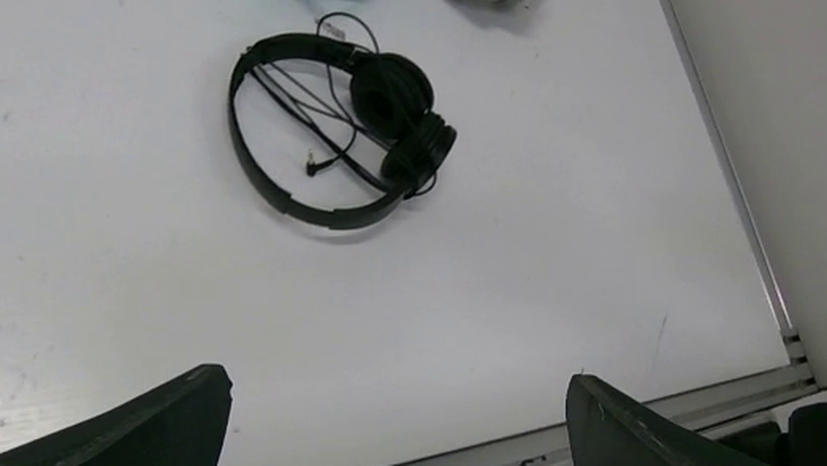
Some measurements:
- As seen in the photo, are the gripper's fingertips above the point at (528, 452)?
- Yes.
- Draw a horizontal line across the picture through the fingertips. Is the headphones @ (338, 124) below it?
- No.
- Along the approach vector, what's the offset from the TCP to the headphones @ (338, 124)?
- The forward distance from the fingertips along the gripper's axis to the headphones @ (338, 124) is 37.7 cm.
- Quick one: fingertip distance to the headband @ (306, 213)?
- Distance from the fingertips to the headband @ (306, 213): 33.8 cm.
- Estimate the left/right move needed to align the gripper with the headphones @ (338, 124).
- Lining my fingers up with the headphones @ (338, 124) takes a sideways move of 6.7 cm left.
